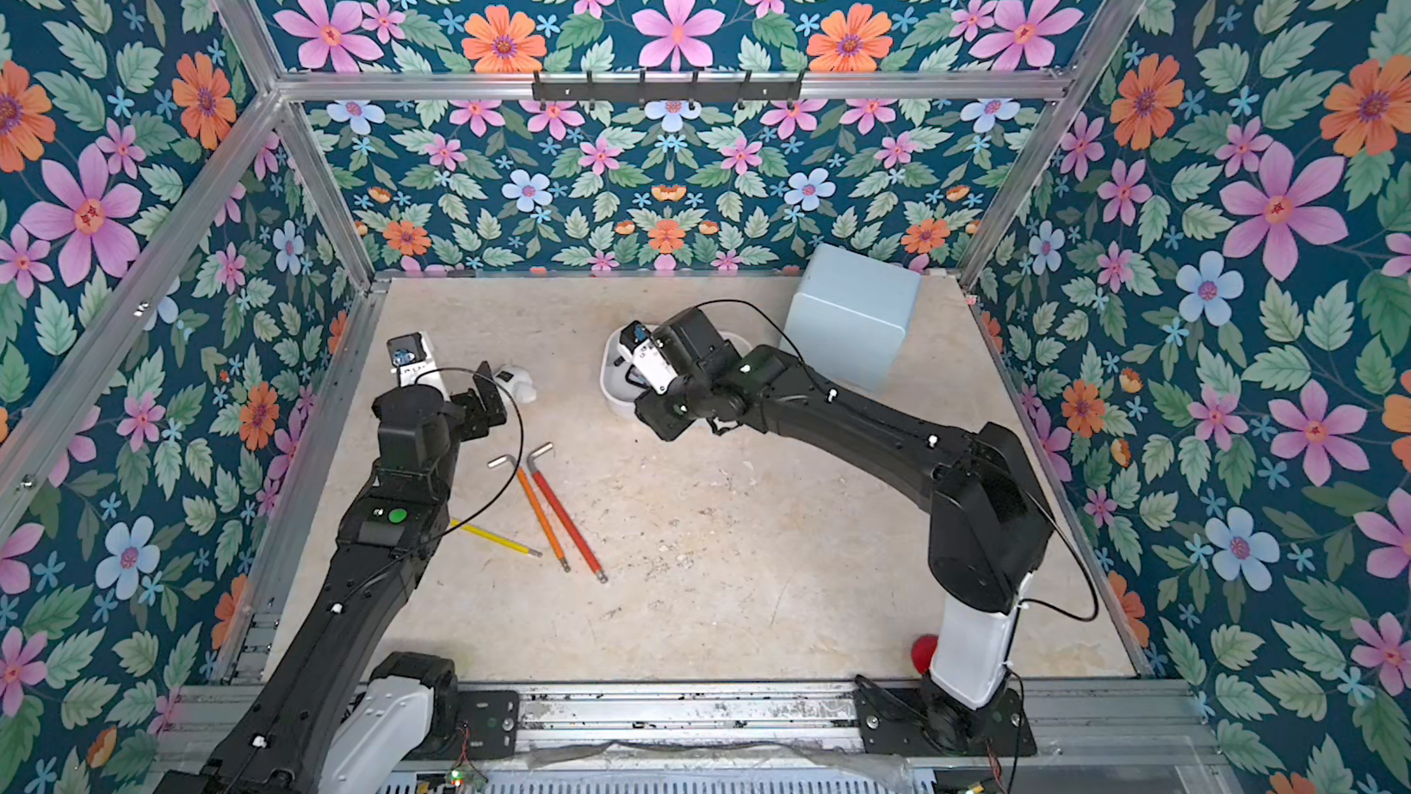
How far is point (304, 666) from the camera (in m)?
0.461
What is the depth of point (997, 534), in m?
0.488
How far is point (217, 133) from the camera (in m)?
0.851
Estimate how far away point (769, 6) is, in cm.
87.4
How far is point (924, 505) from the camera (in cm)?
53.0
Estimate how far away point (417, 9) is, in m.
0.870
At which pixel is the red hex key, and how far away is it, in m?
(532, 459), 0.977 m
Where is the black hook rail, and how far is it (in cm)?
(591, 92), 94.0 cm
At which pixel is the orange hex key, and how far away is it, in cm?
(539, 508), 92.7 cm
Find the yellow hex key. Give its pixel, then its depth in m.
(498, 541), 0.898 m
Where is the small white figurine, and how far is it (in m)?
(521, 387), 1.018 m
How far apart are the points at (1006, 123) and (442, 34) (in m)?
0.889
